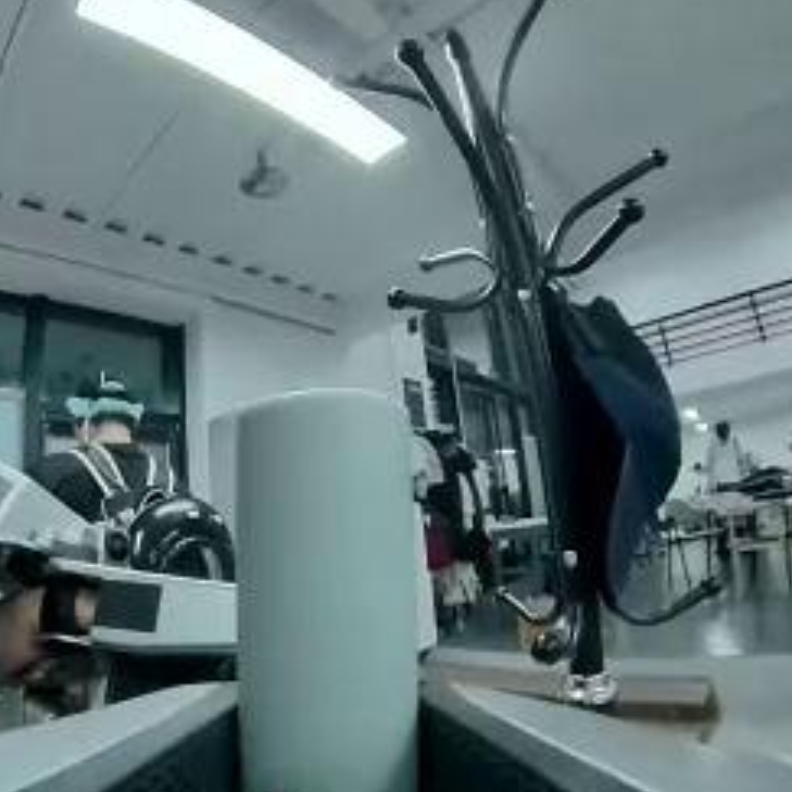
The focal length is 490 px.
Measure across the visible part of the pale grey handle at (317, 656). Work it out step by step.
Actual size ≈ 3.4 cm
Endpoints: (236, 656), (418, 656)
Size in pixels = 418 - 236 = 182 px
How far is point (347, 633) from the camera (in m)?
0.08
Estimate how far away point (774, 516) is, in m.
2.89
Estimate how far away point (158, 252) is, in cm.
273.7
